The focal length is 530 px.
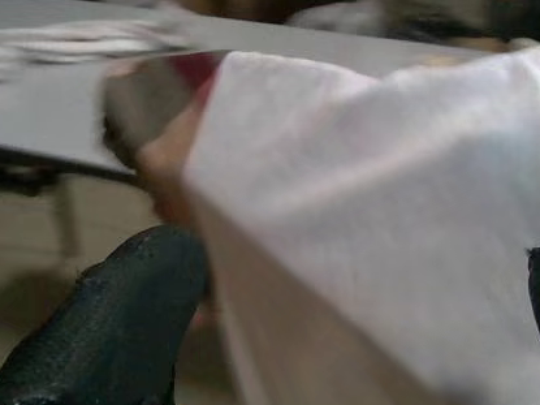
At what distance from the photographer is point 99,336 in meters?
0.067

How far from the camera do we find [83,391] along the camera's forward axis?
2.49 inches

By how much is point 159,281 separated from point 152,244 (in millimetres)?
13

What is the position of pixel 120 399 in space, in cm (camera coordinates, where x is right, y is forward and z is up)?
(-1.9, 6.9, -2.5)

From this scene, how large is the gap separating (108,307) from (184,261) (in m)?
0.023

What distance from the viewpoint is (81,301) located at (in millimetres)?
75

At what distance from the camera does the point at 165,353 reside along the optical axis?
80 millimetres

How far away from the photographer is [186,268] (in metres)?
0.093

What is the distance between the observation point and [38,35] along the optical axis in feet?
2.623

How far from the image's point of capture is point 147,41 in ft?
2.749

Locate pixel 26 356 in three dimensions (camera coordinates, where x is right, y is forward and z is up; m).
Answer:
(-0.030, 0.067, -0.019)

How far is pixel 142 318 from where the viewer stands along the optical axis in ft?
0.240

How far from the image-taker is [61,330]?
7.0 cm

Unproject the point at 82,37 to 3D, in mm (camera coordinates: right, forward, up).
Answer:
(-277, 819, 245)
